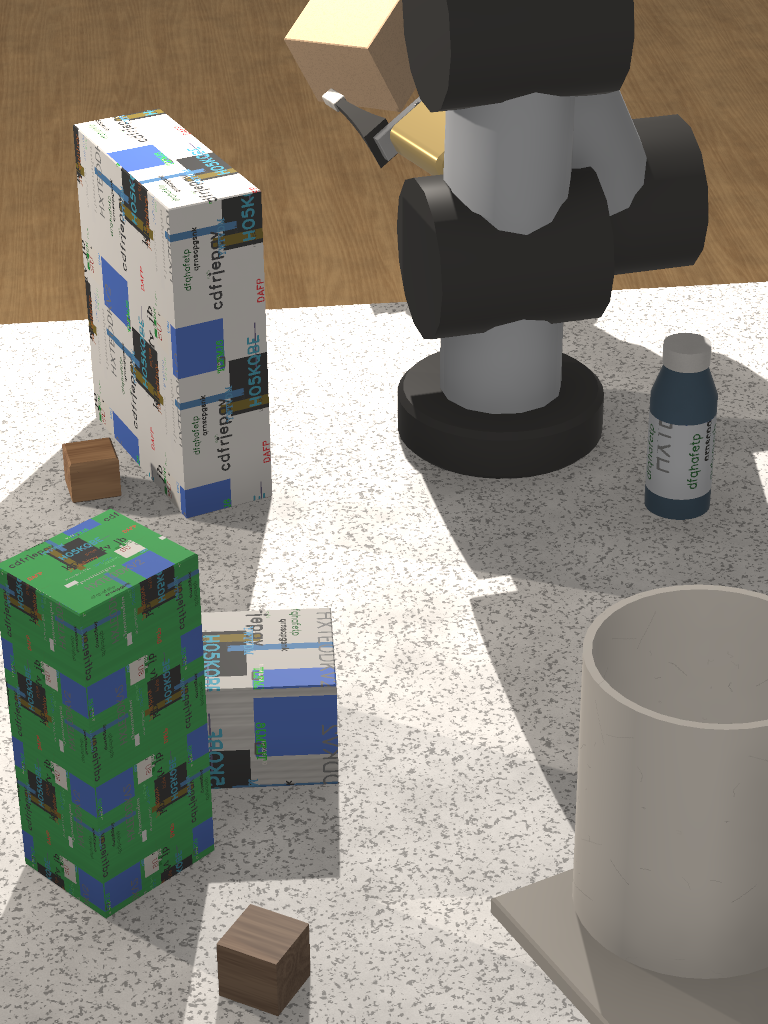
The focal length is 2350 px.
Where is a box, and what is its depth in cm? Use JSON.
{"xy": [107, 708], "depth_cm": 111.7}
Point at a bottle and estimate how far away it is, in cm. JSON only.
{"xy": [681, 430], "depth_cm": 146.9}
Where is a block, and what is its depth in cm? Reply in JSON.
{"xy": [263, 959], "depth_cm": 109.9}
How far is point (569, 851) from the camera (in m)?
1.216
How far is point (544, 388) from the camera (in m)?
1.555
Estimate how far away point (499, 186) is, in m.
1.465
